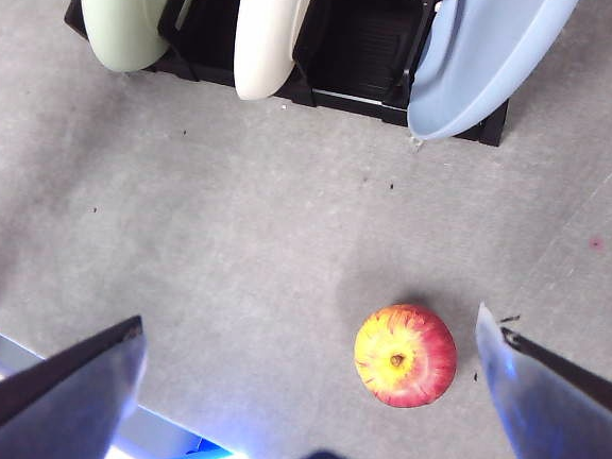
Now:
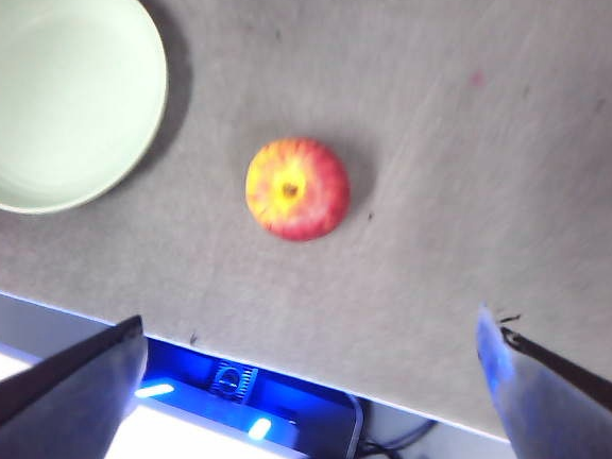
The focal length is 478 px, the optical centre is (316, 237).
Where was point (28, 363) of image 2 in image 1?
out of view
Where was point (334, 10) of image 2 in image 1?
[447, 165]
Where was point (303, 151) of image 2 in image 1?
[412, 327]
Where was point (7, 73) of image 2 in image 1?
[154, 205]
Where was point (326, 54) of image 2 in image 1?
[438, 208]
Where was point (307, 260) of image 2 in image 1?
[409, 413]
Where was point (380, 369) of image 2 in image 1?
out of view
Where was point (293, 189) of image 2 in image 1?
[401, 357]
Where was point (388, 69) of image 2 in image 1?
[500, 227]
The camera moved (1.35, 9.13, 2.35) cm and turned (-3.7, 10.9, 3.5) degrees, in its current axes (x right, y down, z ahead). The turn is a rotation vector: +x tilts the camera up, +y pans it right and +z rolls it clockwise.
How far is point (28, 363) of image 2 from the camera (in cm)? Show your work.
In image 1: out of view, so can't triangulate
Estimated depth ≈ 37.7 cm
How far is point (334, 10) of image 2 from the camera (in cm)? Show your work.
In image 1: (447, 165)
Lens distortion: small
Corrected for the turn = (447, 165) rotated by (3.7, -10.9, -3.5) degrees = (349, 131)
Disparity in y = 131 − 10 = 121 px
Pixels from centre = 131 − 237 = -106 px
Depth = (focal length × move down − pixels from centre × move ahead) / disparity = (478 × 9.13 − (-106) × 2.35) / 121 = (4364.14 − (-249.1)) / 121 = 4613.24 / 121 = 38.1 cm
